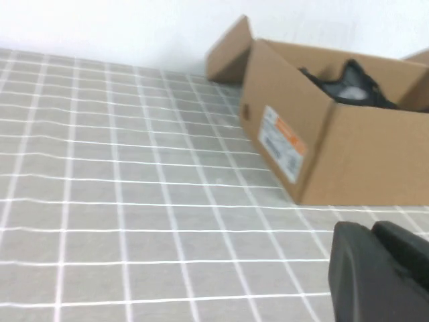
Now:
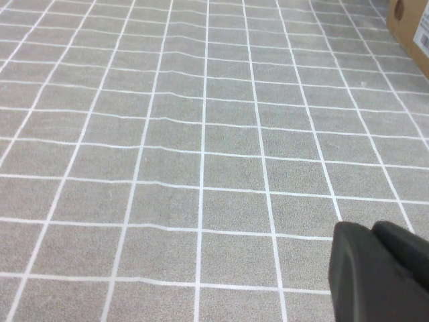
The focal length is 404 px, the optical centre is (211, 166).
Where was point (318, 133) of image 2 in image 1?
[178, 233]
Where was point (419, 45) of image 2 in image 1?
[264, 144]
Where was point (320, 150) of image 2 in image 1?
[181, 250]
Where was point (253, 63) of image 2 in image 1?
[118, 162]
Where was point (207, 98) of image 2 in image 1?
[69, 202]
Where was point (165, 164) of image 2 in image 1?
[18, 282]
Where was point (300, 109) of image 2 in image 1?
[163, 209]
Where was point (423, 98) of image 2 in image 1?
[269, 192]
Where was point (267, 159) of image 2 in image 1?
[128, 266]
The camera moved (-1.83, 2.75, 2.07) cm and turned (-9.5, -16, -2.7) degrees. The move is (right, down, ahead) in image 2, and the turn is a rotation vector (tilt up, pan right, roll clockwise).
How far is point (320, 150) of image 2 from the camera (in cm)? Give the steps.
Same point in image 1: (181, 250)
Lens distortion: small
With the camera's turn undone = (181, 250) rotated by (9.5, 16, 2.7) degrees = (292, 183)
Shift in y = 183 - 150 = 33 px
Pixels from centre = 183 - 166 = 17 px
Depth = (focal length * move down - pixels from centre * move ahead) / shift = (404 * 2.75 - 17 * 2.07) / 33 = (1111 - 35.19) / 33 = 1075.81 / 33 = 32.6 cm
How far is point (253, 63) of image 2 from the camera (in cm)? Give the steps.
Same point in image 1: (118, 162)
Lens distortion: small
With the camera's turn undone = (118, 162) rotated by (9.5, 16, 2.7) degrees = (234, 93)
Shift in y = 93 - 63 = 30 px
Pixels from centre = 93 - 166 = -73 px
Depth = (focal length * move down - pixels from centre * move ahead) / shift = (404 * 2.75 - (-73) * 2.07) / 30 = (1111 - (-151.11)) / 30 = 1262.11 / 30 = 42.1 cm
